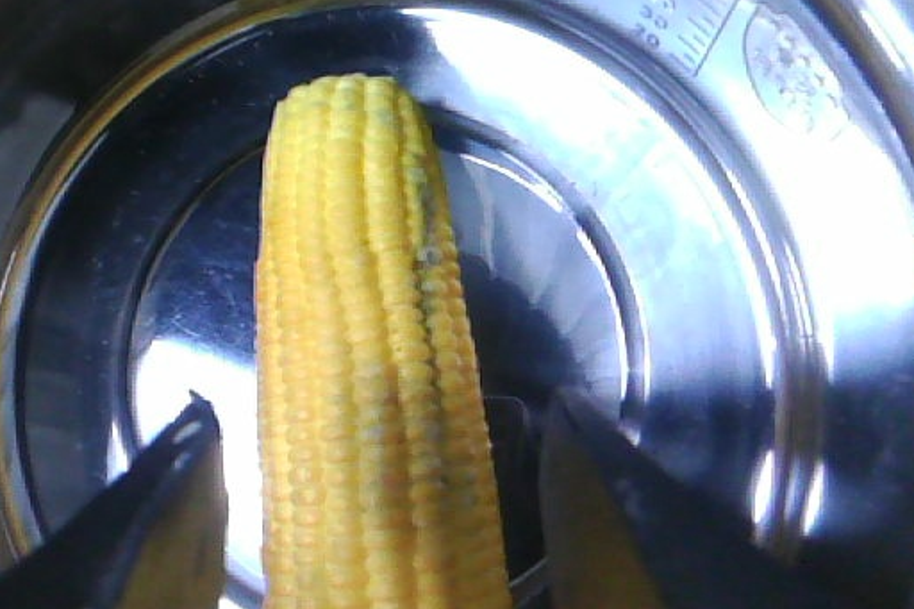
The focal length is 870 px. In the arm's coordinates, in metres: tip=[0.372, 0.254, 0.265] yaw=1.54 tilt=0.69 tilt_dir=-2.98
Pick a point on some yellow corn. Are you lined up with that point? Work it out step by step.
Yellow corn: pixel (363, 400)
Spot straight below the gripper: (419, 468)
Offset right in the image ≈ -0.010 m
Offset up in the image ≈ 0.013 m
Image right, in the arm's axes = (cos(yaw), sin(yaw)) = (cos(1.54), sin(1.54)) = (0.031, 1.000)
Image up, in the arm's axes = (-sin(yaw), cos(yaw)) = (-1.000, 0.031)
Move = offset right * image right + offset up * image up = -0.010 * (0.031, 1.000) + 0.013 * (-1.000, 0.031) = (-0.013, -0.010) m
New position = tip + move = (0.372, 0.254) + (-0.013, -0.010) = (0.359, 0.244) m
Length of the move = sqrt((-0.013)^2 + (-0.010)^2) = 0.016 m
Lined up (within 0.02 m)? 0.016 < 0.02, so yes
